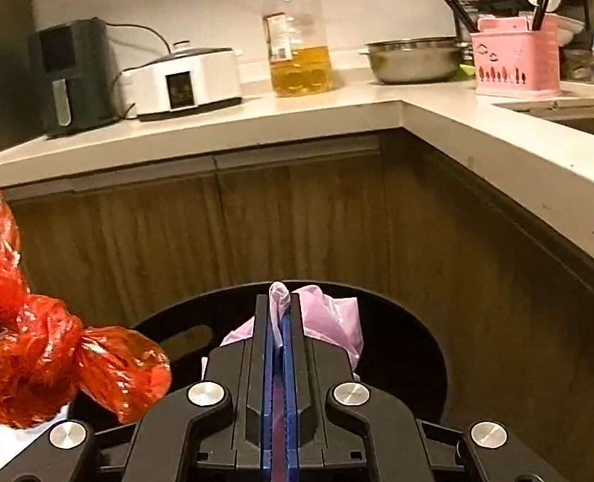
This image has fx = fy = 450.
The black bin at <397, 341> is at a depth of 11.6 inches.
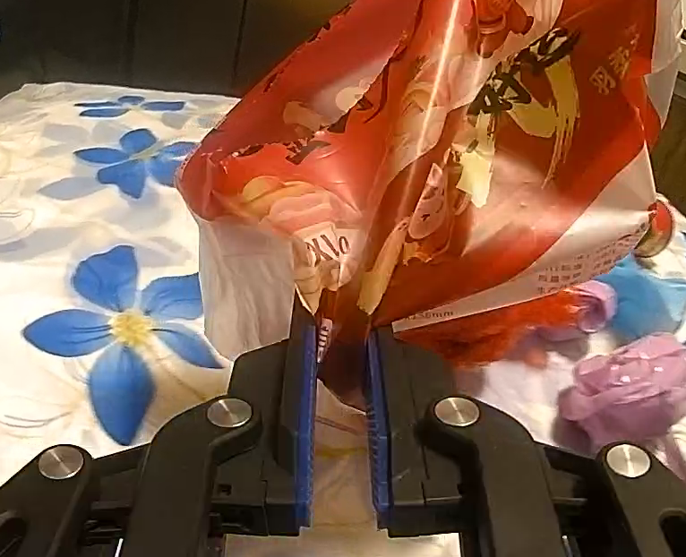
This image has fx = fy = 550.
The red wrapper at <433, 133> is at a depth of 4.4 inches.
